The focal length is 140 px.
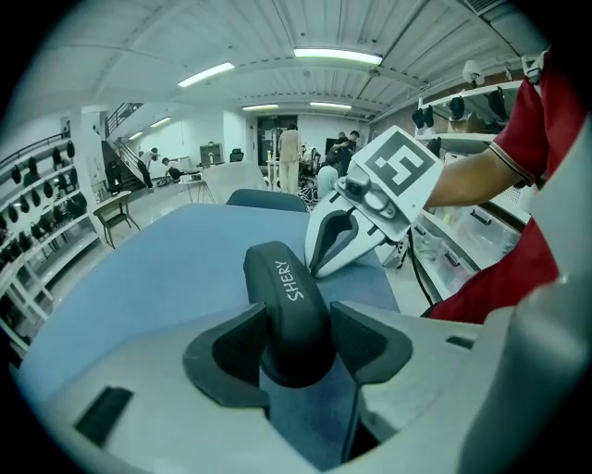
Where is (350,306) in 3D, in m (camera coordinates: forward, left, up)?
(0.077, -0.033, -0.044)

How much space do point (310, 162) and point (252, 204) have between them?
4166 mm

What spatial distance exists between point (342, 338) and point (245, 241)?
9.76 inches

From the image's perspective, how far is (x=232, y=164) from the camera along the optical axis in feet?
2.422

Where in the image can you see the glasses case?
(285, 292)

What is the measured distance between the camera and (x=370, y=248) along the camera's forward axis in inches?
5.65

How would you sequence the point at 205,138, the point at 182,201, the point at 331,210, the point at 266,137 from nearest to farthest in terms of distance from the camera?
the point at 331,210, the point at 182,201, the point at 205,138, the point at 266,137

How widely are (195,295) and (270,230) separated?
7.81 inches

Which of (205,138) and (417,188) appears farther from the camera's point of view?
(205,138)

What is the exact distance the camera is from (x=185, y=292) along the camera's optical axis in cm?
16.4

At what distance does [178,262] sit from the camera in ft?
0.688

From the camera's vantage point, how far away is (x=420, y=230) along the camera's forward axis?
120.2 cm

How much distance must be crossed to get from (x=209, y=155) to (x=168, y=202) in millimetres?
2058

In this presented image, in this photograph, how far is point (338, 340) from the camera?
0.081 meters

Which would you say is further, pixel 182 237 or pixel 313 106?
pixel 313 106

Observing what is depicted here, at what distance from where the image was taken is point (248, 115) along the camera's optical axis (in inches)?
157.73

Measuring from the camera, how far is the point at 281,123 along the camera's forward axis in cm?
447.5

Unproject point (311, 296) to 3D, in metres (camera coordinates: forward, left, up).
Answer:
(0.102, -0.012, -0.048)
